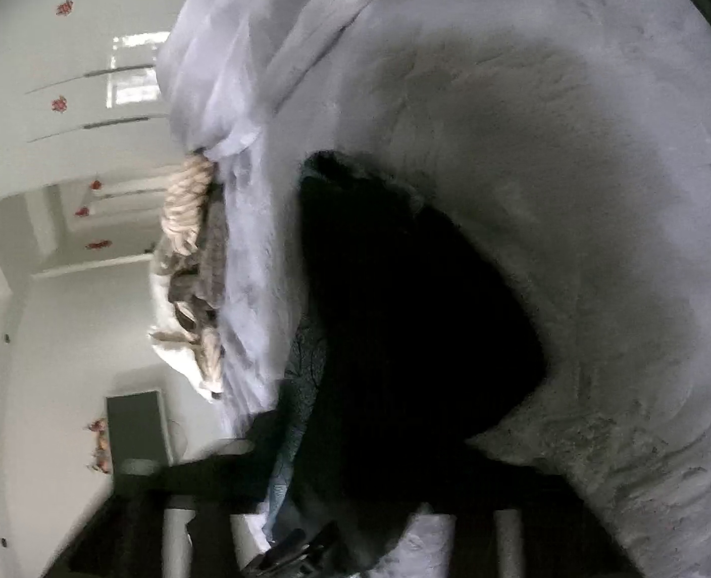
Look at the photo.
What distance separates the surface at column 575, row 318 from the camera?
Approximately 6.9 centimetres.
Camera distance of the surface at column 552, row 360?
Approximately 7.6 centimetres.
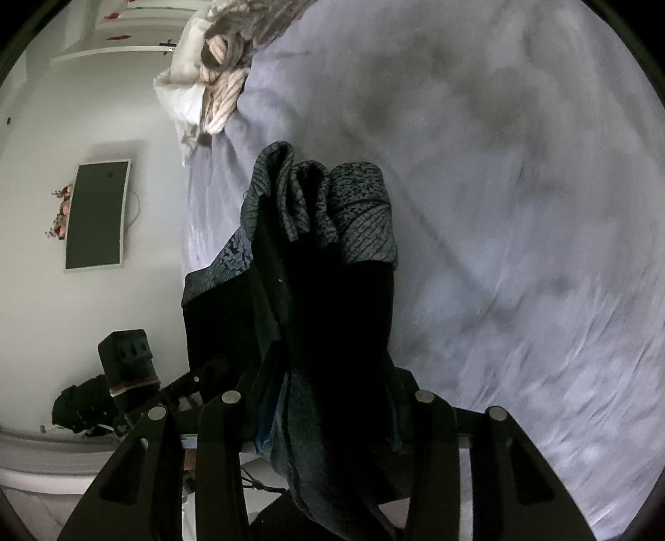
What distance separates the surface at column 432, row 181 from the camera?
Approximately 17.9 centimetres.
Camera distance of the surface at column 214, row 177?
Approximately 57.0 centimetres.
